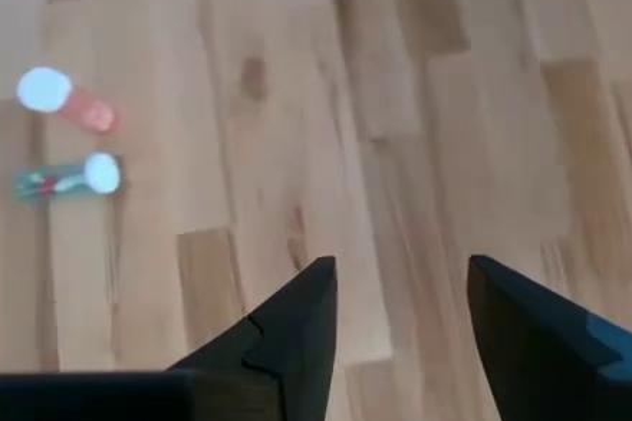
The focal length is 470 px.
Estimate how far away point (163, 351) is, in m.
0.306
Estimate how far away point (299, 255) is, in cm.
31.0
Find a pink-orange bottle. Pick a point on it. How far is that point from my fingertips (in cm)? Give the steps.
Where the fingertips would meet: pixel (409, 273), depth ~ 10.9 cm
Pink-orange bottle: pixel (50, 94), depth ~ 27.0 cm
Ahead = object depth - fingertip depth = 27.0 - 10.9 = 16.1 cm
Right of the fingertips ~ -19.5 cm
Down from the fingertips ~ -7.7 cm
Total distance = sqrt(ahead**2 + right**2 + down**2) = sqrt(16.1**2 + (-19.5)**2 + (-7.7)**2) = 26.4 cm
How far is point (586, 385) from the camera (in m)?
0.060
